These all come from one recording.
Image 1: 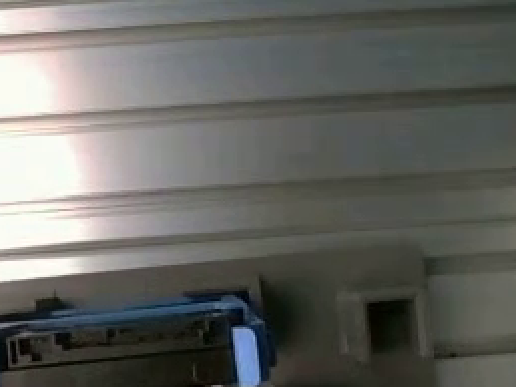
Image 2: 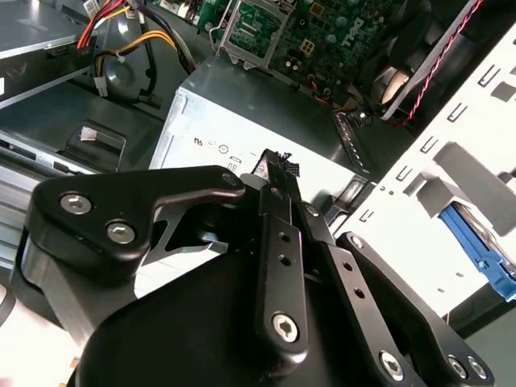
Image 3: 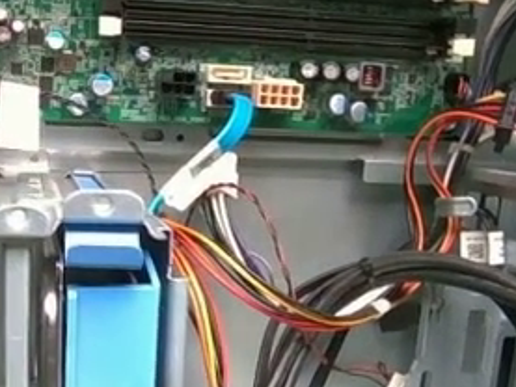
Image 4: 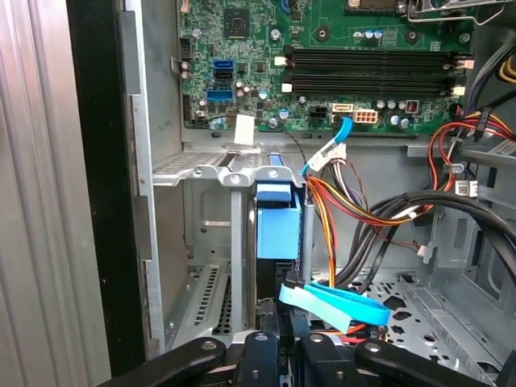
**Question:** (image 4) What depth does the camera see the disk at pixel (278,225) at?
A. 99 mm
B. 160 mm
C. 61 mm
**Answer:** B

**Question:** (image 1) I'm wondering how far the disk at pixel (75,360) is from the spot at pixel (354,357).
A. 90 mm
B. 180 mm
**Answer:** B

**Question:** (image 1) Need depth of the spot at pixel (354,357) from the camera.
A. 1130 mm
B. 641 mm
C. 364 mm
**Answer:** C

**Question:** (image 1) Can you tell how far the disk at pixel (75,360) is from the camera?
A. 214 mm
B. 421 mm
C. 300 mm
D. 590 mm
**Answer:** A

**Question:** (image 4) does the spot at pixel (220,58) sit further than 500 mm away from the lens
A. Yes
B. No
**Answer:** B

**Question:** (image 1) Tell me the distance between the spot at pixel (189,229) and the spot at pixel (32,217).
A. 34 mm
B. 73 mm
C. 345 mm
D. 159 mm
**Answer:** B

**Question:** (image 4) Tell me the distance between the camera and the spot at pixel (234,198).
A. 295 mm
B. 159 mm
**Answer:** B

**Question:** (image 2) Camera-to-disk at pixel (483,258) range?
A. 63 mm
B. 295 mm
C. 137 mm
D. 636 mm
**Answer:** B

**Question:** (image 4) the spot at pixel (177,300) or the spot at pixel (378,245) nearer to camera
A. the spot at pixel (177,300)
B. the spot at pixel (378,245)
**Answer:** A

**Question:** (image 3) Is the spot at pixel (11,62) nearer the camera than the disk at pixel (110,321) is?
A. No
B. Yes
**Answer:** A

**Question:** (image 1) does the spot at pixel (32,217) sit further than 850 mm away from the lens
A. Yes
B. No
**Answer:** B

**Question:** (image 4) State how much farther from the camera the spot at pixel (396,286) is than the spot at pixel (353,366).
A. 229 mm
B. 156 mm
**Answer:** A

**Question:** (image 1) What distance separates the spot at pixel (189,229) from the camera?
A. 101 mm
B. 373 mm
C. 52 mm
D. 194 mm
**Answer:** B

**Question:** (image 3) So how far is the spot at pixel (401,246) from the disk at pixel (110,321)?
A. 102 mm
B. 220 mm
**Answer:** B

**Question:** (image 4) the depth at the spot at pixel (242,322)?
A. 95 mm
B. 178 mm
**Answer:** B

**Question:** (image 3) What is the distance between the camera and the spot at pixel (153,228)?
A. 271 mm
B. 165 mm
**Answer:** B

